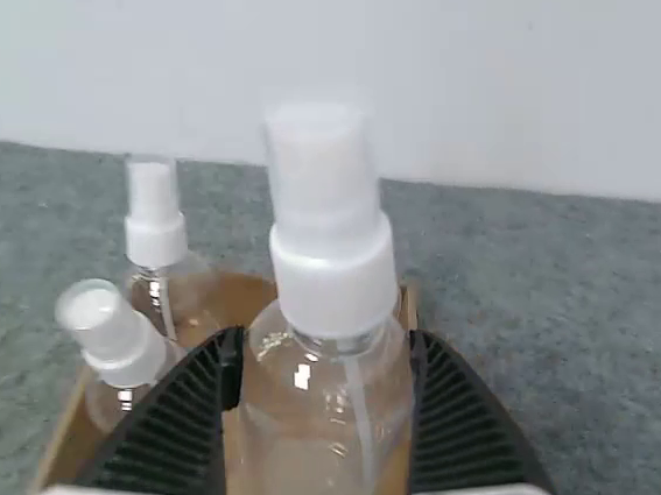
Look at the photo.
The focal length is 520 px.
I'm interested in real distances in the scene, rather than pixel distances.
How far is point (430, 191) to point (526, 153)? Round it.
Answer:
4 inches
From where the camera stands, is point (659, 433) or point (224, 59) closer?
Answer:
point (659, 433)
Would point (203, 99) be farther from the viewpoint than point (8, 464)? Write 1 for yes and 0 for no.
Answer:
1
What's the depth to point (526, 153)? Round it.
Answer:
18 inches
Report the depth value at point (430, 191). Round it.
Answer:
18 inches
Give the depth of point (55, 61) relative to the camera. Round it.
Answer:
18 inches
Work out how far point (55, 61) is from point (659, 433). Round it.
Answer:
21 inches
